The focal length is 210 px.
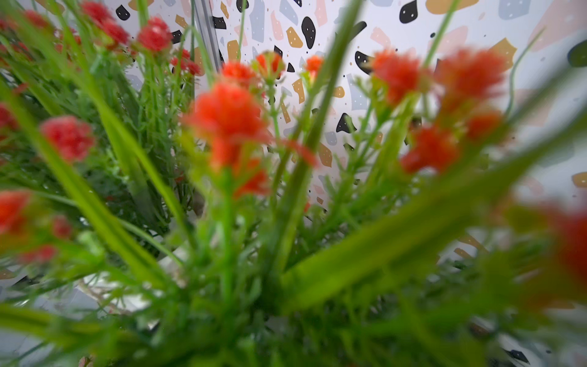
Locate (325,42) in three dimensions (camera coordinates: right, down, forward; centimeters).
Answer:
(6.1, -21.8, 34.4)

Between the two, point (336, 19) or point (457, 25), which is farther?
point (336, 19)

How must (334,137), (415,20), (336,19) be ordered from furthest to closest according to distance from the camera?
1. (334,137)
2. (336,19)
3. (415,20)

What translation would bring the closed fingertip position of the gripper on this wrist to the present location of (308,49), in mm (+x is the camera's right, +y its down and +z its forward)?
(34, -273, 274)

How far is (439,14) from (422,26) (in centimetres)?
1.9

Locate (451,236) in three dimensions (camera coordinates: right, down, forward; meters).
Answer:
(0.044, 0.014, 0.055)

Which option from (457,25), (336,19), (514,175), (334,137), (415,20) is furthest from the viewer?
(334,137)

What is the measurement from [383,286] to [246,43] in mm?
523

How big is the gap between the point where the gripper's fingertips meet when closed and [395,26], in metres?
0.33

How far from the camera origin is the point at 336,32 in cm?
31.4

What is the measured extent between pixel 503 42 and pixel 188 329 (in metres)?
0.35

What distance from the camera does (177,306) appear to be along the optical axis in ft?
0.22

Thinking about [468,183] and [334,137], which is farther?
[334,137]

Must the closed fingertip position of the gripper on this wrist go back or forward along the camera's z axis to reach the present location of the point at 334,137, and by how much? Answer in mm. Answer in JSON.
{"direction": "forward", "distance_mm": 344}

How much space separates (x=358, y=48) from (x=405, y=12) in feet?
0.23

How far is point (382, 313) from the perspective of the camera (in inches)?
2.68

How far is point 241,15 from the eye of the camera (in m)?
0.43

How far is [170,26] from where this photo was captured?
0.45m

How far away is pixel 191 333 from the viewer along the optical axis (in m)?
0.07

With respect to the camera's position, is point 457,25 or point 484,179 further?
point 457,25

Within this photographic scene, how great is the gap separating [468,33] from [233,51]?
44.9 centimetres

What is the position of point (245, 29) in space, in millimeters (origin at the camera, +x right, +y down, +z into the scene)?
(-93, -304, 439)

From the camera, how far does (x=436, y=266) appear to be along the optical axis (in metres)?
0.06

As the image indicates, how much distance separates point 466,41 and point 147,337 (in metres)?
0.36

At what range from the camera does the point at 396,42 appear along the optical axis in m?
0.28

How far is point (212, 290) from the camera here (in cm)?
6.9
